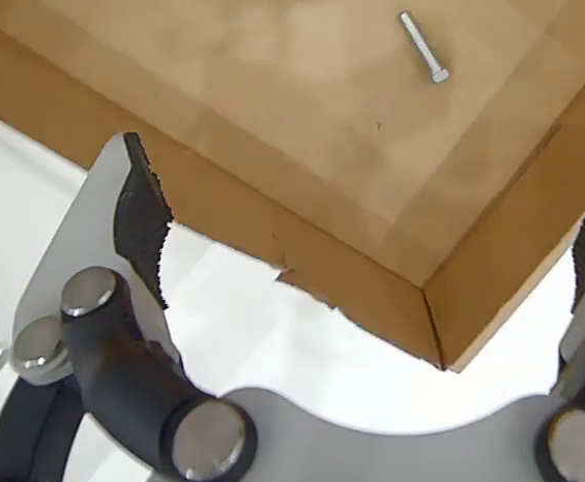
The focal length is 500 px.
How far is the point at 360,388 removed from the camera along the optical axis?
0.354 m

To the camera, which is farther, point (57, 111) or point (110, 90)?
point (110, 90)

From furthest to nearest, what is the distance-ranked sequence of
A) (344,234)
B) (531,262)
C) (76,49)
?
(344,234), (76,49), (531,262)

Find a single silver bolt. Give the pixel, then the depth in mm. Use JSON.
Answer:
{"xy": [422, 46], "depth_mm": 233}

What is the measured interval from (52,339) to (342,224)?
0.684ft

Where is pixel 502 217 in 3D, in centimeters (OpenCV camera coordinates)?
(11.2, -0.9, 26.7)

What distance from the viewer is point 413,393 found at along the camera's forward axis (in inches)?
13.96

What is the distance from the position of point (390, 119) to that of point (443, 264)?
96 mm

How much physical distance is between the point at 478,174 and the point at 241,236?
0.132m

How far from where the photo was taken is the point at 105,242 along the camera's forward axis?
101 mm

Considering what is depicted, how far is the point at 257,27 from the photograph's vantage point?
24.3cm

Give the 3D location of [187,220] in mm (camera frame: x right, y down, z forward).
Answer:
(-45, -10, 228)

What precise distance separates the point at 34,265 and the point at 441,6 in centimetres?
26.2

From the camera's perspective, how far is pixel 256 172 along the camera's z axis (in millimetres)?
279

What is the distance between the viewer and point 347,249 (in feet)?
0.958

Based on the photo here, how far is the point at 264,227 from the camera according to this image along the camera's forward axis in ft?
0.851

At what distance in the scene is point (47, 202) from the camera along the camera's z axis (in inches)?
11.77

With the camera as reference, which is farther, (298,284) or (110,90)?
(110,90)
